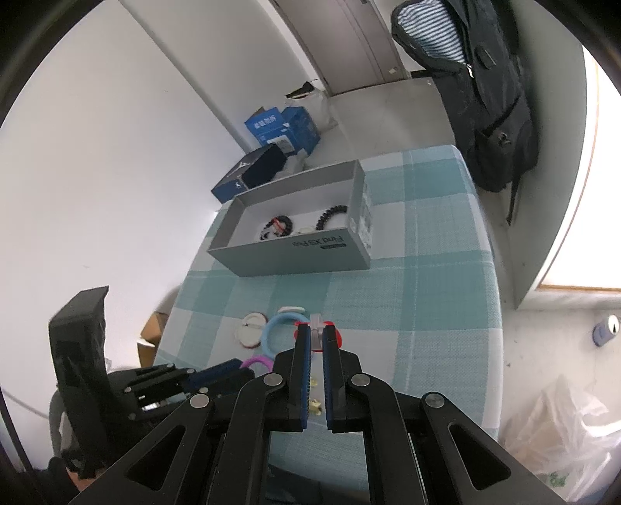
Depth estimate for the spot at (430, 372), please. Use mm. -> 151 millimetres
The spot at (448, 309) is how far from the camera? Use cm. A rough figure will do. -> 17 centimetres
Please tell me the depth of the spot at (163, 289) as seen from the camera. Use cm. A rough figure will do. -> 93 centimetres
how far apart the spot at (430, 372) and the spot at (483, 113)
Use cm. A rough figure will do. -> 40 centimetres
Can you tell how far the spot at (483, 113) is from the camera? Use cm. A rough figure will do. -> 26 centimetres
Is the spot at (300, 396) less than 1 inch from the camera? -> no
